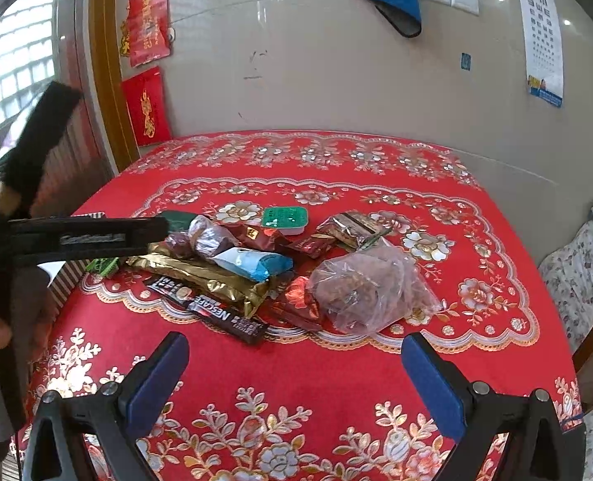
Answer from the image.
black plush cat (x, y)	Not in frame
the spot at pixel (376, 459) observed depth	118 millimetres
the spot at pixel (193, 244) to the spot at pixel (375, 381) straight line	209 millimetres
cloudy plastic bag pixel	(368, 294)
